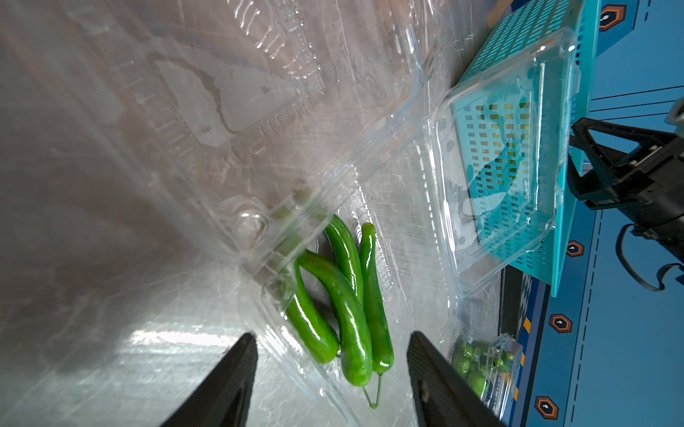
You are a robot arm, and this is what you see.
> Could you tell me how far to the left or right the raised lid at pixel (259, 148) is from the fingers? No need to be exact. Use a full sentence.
With respect to the gripper tips, the lateral displacement of the raised lid at pixel (259, 148) is 0.04 m to the left.
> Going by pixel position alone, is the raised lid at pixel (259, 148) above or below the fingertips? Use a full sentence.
In the image, the raised lid at pixel (259, 148) is above the fingertips.
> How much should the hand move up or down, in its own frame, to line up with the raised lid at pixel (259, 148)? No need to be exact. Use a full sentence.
From the hand camera's perspective, the raised lid at pixel (259, 148) is offset from the gripper centerline by 0.06 m up.
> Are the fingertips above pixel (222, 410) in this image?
Yes.
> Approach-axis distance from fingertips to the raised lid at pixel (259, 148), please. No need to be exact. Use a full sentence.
Depth-wise, along the approach, the raised lid at pixel (259, 148) lies in front of the fingers by 0.07 m.
